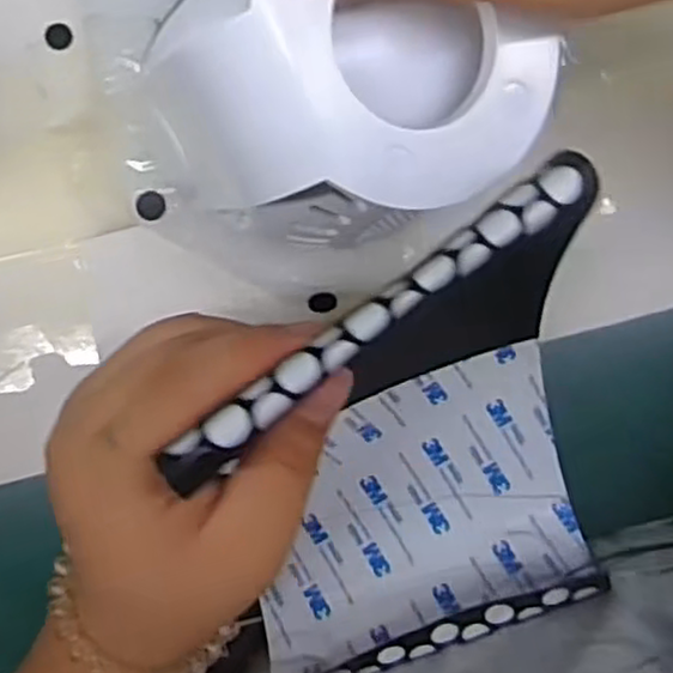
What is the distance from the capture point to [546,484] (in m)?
0.33

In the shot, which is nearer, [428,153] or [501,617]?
[428,153]

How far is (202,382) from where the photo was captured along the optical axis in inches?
7.72

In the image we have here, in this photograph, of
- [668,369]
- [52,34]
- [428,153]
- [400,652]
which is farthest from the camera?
[668,369]

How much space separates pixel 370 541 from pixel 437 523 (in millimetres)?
27

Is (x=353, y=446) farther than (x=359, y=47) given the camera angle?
Yes

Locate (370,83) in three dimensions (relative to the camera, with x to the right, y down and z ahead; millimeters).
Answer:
(9, -69, 230)

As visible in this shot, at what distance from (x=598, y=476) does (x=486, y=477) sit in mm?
258

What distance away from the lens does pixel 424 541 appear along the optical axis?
0.33 m

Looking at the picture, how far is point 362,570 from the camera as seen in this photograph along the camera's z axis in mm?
327

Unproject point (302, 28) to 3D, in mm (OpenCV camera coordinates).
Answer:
(-8, -73, 198)

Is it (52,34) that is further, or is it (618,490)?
(618,490)

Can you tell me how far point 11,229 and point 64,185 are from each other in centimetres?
2.7

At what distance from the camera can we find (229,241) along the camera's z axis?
0.29 meters

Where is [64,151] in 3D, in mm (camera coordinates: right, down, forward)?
(-105, -71, 321)

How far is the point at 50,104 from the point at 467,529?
22.9 cm

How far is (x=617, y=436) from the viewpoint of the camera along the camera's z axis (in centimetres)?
54.4

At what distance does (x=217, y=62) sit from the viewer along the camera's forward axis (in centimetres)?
20.5

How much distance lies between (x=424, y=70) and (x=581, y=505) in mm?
400

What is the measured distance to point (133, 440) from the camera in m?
0.20

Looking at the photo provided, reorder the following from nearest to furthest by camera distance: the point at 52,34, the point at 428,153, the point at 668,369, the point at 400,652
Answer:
1. the point at 428,153
2. the point at 400,652
3. the point at 52,34
4. the point at 668,369

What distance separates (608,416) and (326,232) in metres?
0.35

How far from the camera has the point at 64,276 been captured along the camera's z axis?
1.058 ft
